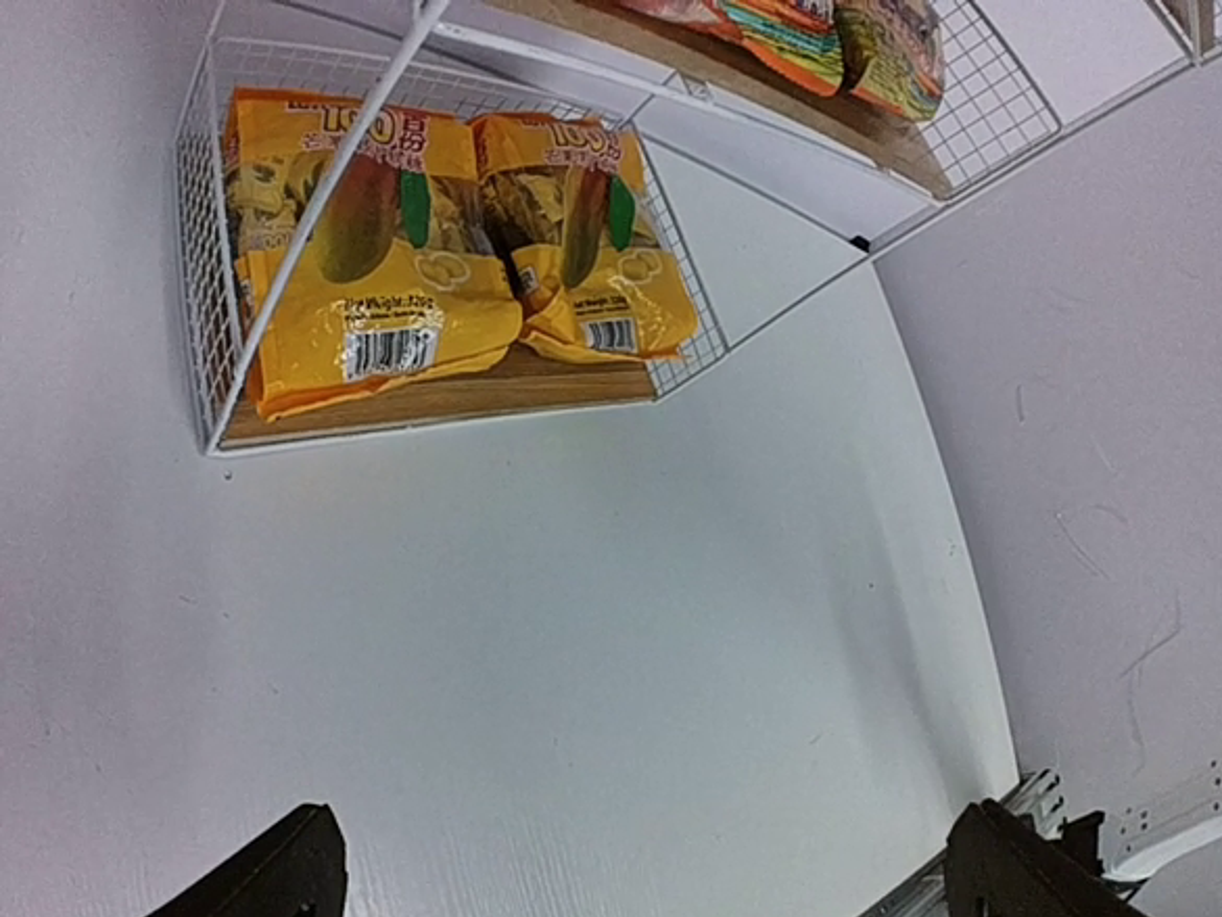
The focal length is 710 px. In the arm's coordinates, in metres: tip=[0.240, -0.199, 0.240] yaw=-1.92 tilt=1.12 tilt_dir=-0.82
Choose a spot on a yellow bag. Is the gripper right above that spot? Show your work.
Yellow bag: pixel (600, 303)
Spot straight below the gripper: (266, 813)
Error right in the image: about 0.112 m
Error up in the image: about 0.286 m
Image right, in the arm's axes = (cos(yaw), sin(yaw)) = (cos(-1.92), sin(-1.92)) = (-0.342, -0.940)
Image up, in the arm's axes = (-sin(yaw), cos(yaw)) = (0.940, -0.342)
Move = error right * image right + error up * image up = 0.112 * (-0.342, -0.940) + 0.286 * (0.940, -0.342) = (0.231, -0.203) m
Goal = tip + move = (0.240, -0.199) + (0.231, -0.203) = (0.471, -0.402) m
Distance to move = sqrt(0.231^2 + (-0.203)^2) = 0.308 m
Lined up (within 0.02 m)? 0.308 >= 0.02, so no
